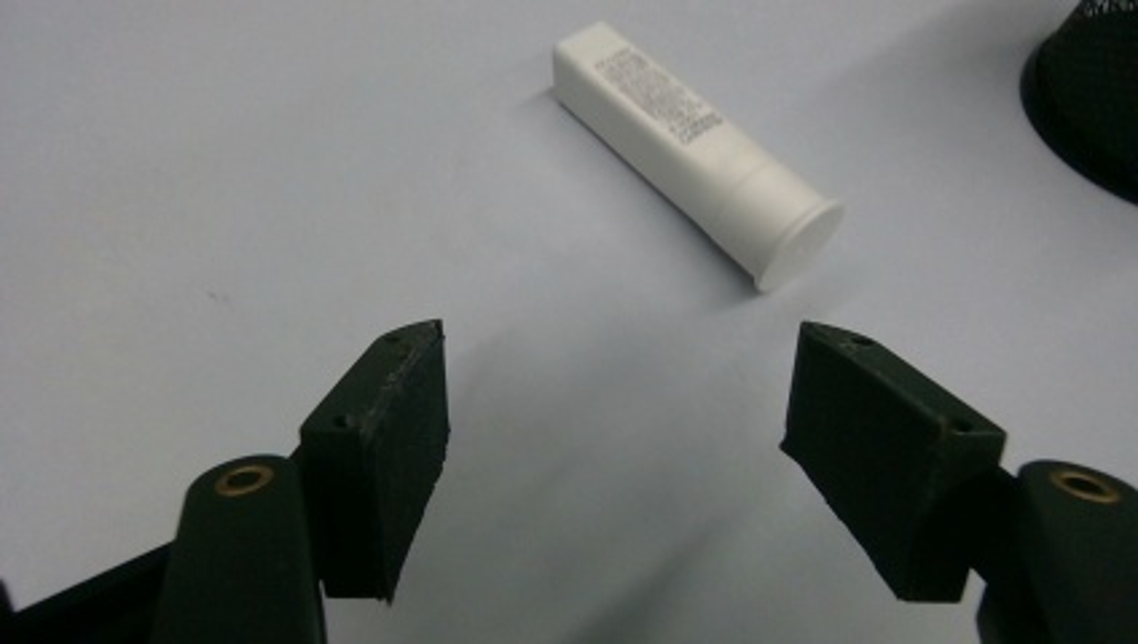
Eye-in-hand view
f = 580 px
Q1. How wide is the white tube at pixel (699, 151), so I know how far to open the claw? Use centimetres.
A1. My estimate is 2.4 cm.

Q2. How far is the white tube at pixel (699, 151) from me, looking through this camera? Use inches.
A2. Approximately 5.6 in.

